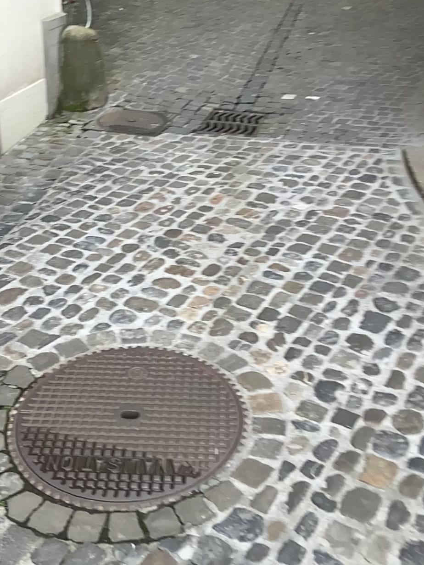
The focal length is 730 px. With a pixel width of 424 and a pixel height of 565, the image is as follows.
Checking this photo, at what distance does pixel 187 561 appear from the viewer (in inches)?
71.5

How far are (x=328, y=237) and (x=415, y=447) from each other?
134cm

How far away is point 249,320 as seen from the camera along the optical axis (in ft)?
9.04

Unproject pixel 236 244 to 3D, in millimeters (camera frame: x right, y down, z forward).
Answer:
(108, -169, 3272)

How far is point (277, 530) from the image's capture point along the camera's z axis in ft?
6.25

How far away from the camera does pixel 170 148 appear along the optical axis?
175 inches

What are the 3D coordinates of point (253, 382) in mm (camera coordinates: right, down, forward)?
(135, 327, 2448)

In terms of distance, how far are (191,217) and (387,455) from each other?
1.70 m

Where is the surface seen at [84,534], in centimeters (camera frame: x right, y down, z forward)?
(-32, 63, 190)

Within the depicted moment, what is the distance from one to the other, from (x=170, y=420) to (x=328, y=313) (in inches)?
32.6

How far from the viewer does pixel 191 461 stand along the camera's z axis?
2.13 metres

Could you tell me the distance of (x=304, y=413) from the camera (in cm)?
231

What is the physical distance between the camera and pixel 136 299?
2876mm

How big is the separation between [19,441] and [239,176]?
223 cm

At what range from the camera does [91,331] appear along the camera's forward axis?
8.83 ft

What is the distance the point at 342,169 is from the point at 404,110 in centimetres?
113

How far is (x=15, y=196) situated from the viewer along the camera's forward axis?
3760 mm
